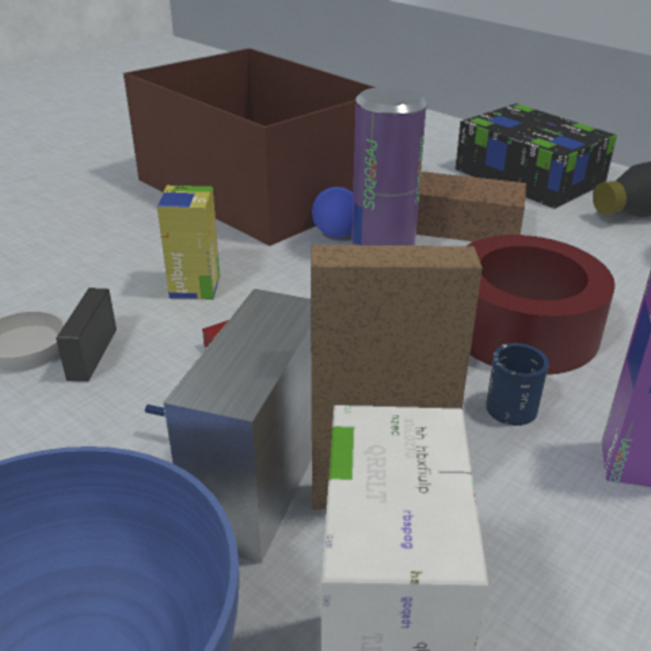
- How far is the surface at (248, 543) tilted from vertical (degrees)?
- 0°.
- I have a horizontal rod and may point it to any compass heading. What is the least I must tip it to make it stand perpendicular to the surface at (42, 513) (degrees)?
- 23°.
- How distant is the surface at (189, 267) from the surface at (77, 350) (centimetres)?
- 11 centimetres.
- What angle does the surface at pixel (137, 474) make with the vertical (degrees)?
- 4°.
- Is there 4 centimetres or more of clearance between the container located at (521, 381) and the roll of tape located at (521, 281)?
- No.
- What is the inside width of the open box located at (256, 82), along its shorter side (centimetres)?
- 14 centimetres.
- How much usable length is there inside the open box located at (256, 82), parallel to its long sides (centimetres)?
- 18 centimetres.
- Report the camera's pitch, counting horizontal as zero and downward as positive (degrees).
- 34°.
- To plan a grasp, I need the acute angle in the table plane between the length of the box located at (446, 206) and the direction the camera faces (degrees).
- 76°.
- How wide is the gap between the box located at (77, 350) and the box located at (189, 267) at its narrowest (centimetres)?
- 5 centimetres.
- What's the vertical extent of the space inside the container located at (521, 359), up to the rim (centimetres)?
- 4 centimetres.
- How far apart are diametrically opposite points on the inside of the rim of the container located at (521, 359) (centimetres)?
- 3 centimetres.
